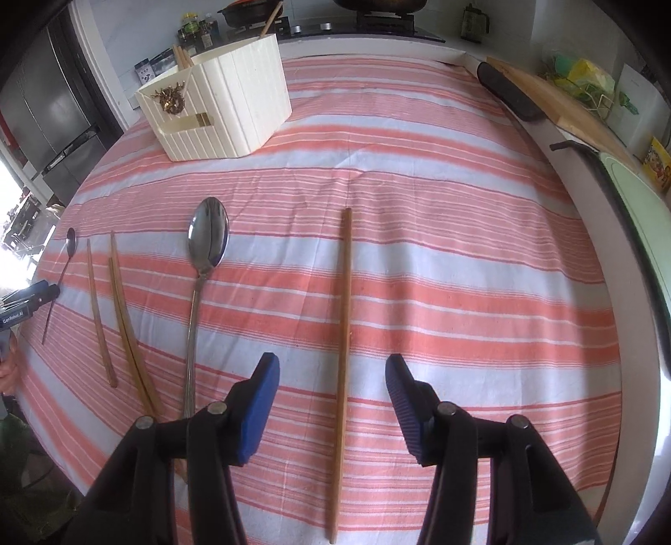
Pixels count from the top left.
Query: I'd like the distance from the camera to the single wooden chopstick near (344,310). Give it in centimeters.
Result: 16.4 cm
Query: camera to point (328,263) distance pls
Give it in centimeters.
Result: 18.1 cm
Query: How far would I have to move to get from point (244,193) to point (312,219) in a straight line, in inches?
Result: 3.1 in
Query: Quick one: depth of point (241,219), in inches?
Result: 8.2 in
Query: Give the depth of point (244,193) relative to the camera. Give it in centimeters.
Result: 22.1 cm
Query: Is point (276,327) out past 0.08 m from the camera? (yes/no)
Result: yes
